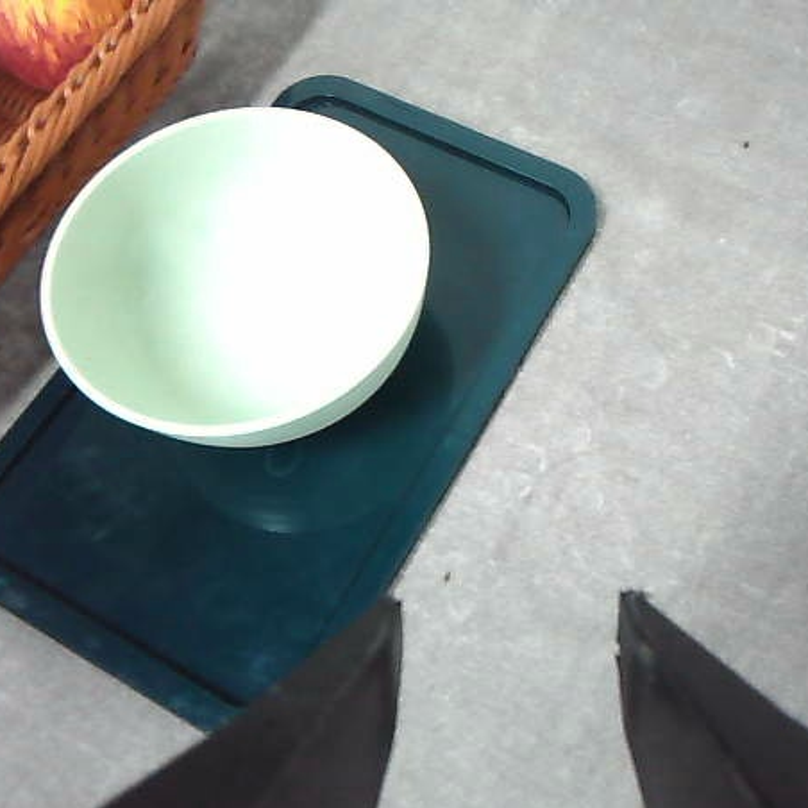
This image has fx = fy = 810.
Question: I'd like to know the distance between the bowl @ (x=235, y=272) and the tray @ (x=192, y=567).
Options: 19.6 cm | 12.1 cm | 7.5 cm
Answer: 12.1 cm

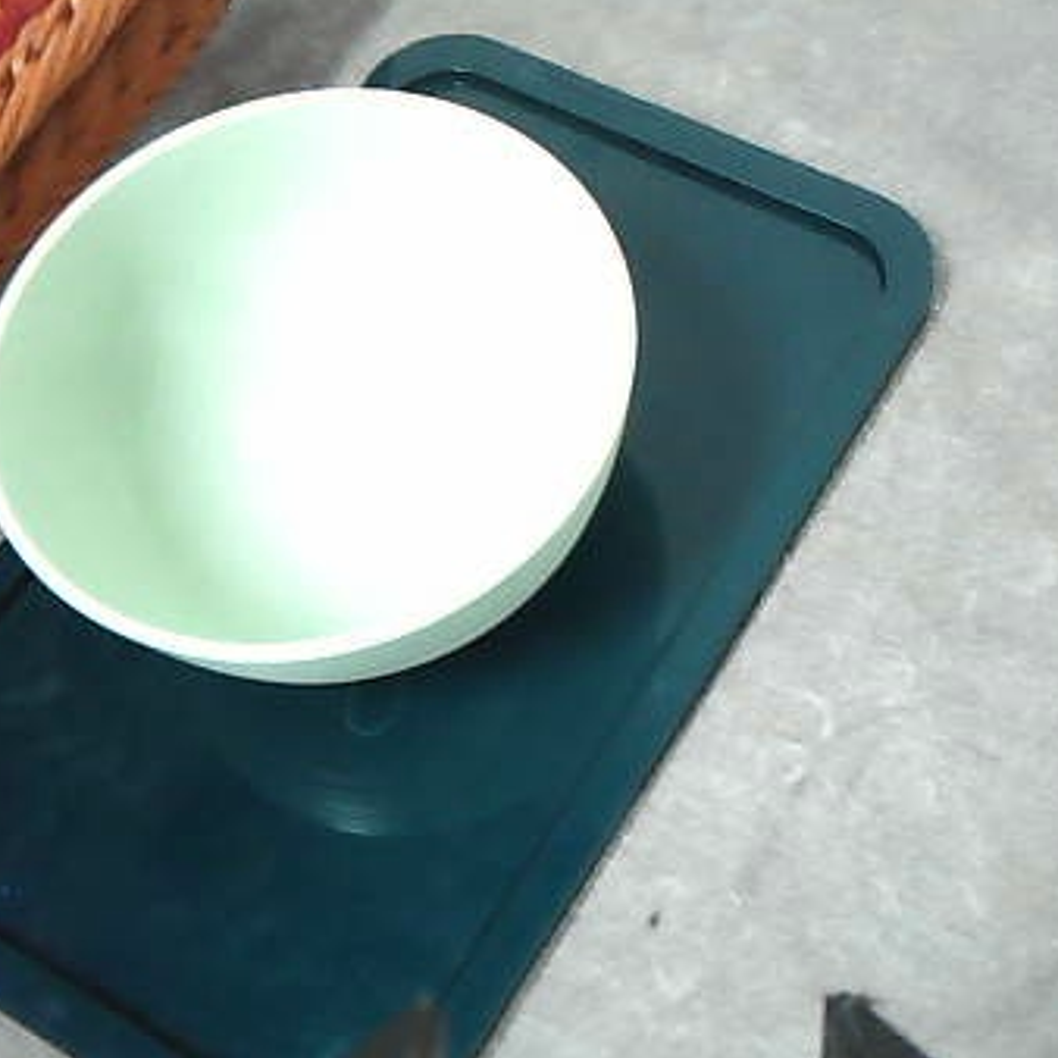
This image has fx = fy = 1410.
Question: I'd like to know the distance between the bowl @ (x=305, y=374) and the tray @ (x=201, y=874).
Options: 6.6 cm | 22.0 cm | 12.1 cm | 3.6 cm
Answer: 12.1 cm

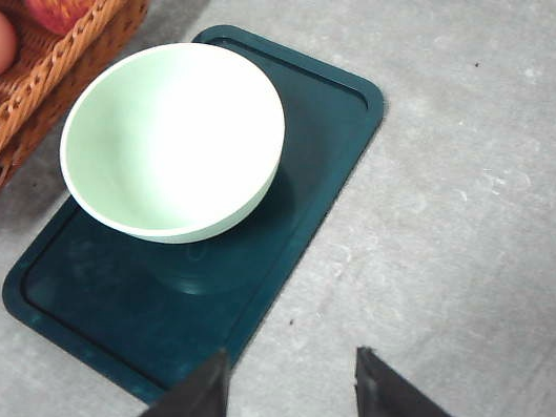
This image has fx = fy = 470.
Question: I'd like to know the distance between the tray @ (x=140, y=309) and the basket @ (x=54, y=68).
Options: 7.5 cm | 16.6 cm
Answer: 16.6 cm

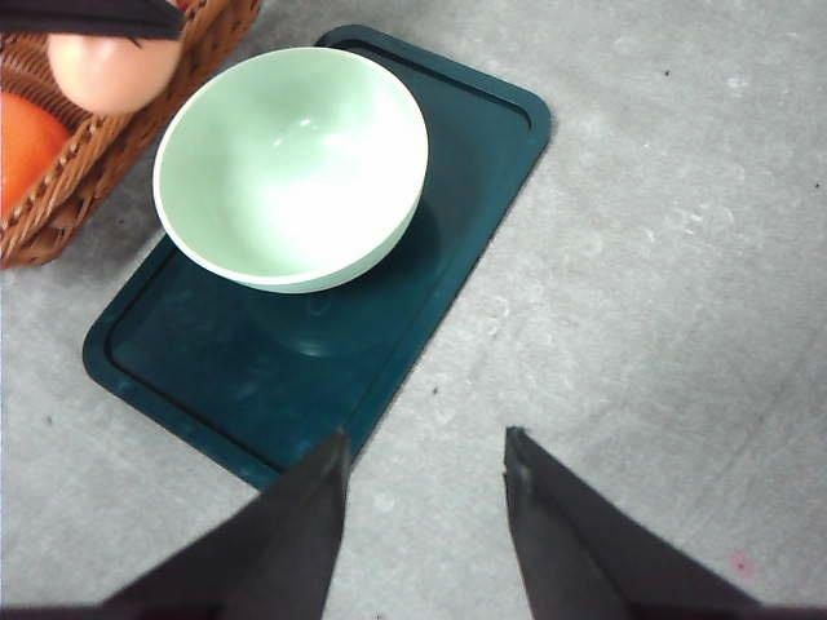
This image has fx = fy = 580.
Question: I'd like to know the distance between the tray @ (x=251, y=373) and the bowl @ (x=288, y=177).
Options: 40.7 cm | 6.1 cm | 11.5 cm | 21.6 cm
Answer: 11.5 cm

